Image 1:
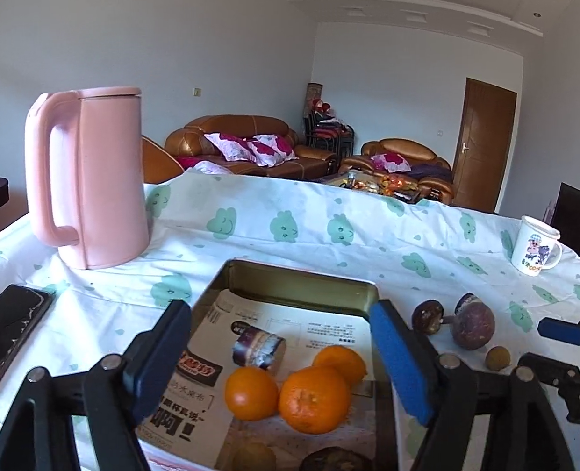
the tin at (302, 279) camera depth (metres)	0.27
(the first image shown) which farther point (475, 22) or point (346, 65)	point (346, 65)
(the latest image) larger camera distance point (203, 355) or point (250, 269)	point (250, 269)
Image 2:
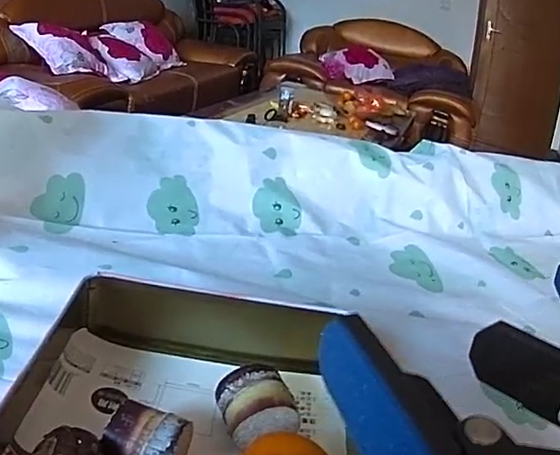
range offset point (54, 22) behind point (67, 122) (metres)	2.11
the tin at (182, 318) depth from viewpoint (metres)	0.28
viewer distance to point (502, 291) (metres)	0.43
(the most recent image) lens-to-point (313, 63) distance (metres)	3.68
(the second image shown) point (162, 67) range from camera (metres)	2.98
